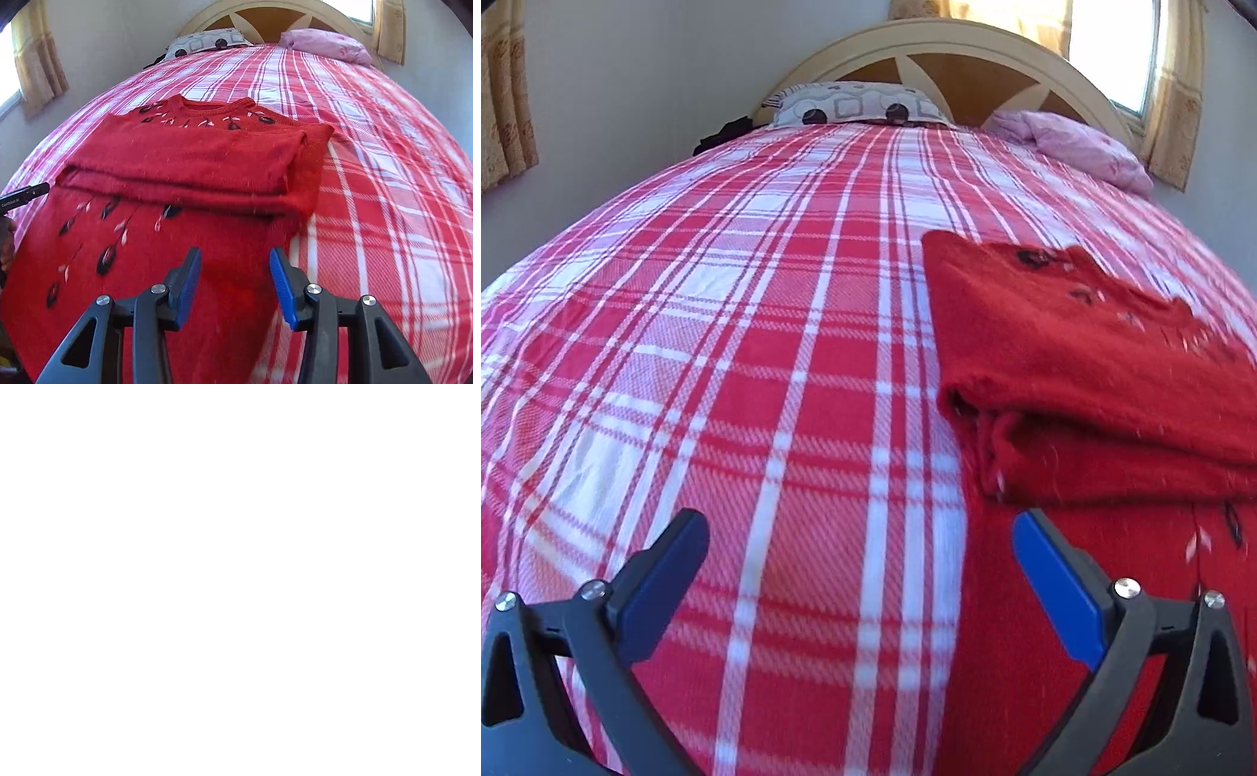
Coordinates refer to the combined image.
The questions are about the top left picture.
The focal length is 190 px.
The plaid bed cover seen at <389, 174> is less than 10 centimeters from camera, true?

No.

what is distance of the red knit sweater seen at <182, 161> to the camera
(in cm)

It's about 19.5 centimeters away.

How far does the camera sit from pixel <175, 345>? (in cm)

It's 8.4 centimeters away.

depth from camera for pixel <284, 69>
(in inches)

That's 20.7 inches.

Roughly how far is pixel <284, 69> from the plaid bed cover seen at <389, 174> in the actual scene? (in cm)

About 51.1 centimeters.

